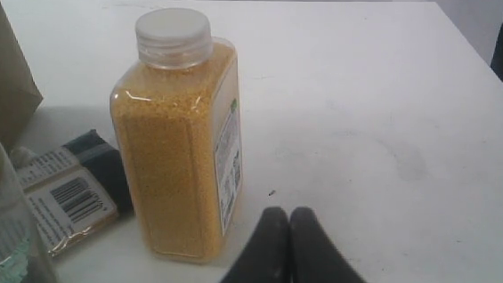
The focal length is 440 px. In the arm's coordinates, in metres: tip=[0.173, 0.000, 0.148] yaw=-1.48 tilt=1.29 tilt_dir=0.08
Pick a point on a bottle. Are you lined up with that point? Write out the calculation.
Bottle: at (180, 145)
Going straight down, the gripper lands: below the picture
Gap right in the picture ≈ -0.053 m
Gap up in the picture ≈ 0.111 m
Picture right, in the arm's axes = (cos(yaw), sin(yaw)) = (cos(-1.48), sin(-1.48)) = (0.091, -0.996)
Picture up, in the arm's axes = (-sin(yaw), cos(yaw)) = (0.996, 0.091)
Move = gap right × picture right + gap up × picture up = -0.053 × (0.091, -0.996) + 0.111 × (0.996, 0.091) = (0.106, 0.063) m
Target = tip + move = (0.173, 0.000) + (0.106, 0.063) = (0.279, 0.063) m
Length of the move = √(0.106² + 0.063²) = 0.123 m
Lined up (within 0.02 m)? 0.123 ≥ 0.02, so no
